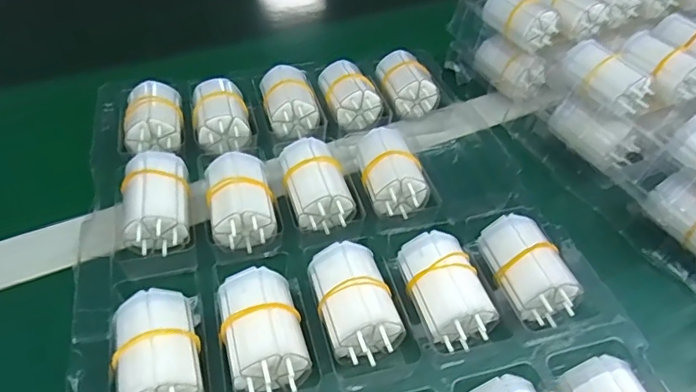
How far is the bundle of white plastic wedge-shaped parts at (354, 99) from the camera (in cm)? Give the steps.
Edge pixels: (332, 63), (368, 127)
Real size: about 6.0 cm
Apparent size = sqrt((368 - 332)^2 + (127 - 63)^2) = 73 px
Focal length: about 520 px
Depth = focal length * real size / apparent size = 520 * 6.0 / 73 = 42.7 cm
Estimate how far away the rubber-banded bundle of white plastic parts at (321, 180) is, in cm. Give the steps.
Edge pixels: (295, 141), (330, 233)
Real size: about 6.5 cm
Apparent size = sqrt((330 - 295)^2 + (233 - 141)^2) = 98 px
Depth = focal length * real size / apparent size = 520 * 6.5 / 98 = 34.5 cm
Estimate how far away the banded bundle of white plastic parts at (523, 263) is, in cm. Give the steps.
Edge pixels: (492, 222), (556, 325)
Real size: about 7.1 cm
Apparent size = sqrt((556 - 492)^2 + (325 - 222)^2) = 121 px
Depth = focal length * real size / apparent size = 520 * 7.1 / 121 = 30.5 cm
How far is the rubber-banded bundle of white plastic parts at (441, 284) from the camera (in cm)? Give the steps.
Edge pixels: (411, 239), (468, 350)
Real size: about 7.0 cm
Apparent size = sqrt((468 - 411)^2 + (350 - 239)^2) = 125 px
Depth = focal length * real size / apparent size = 520 * 7.0 / 125 = 29.1 cm
